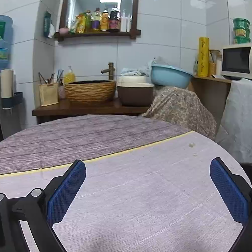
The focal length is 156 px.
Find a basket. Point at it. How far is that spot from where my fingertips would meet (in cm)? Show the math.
Where the fingertips would meet: at (147, 156), depth ≈ 13.1 cm
Basket: at (89, 91), depth ≈ 91.3 cm
Ahead = object depth − fingertip depth = 91.3 − 13.1 = 78.2 cm
Right of the fingertips ≈ -36.1 cm
Down from the fingertips ≈ -18.6 cm
Straight-line distance = √(ahead² + right² + down²) = √(78.2² + (-36.1)² + (-18.6)²) = 88.1 cm
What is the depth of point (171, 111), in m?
1.010
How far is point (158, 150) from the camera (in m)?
0.444
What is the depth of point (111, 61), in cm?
128.2
